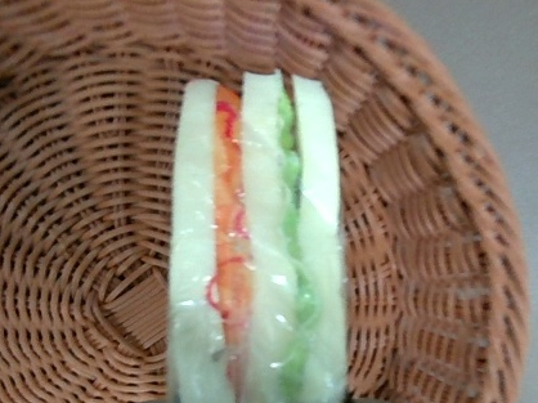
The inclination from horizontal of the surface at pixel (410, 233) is 61°.
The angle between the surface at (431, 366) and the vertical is 29°.
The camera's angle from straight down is 5°.
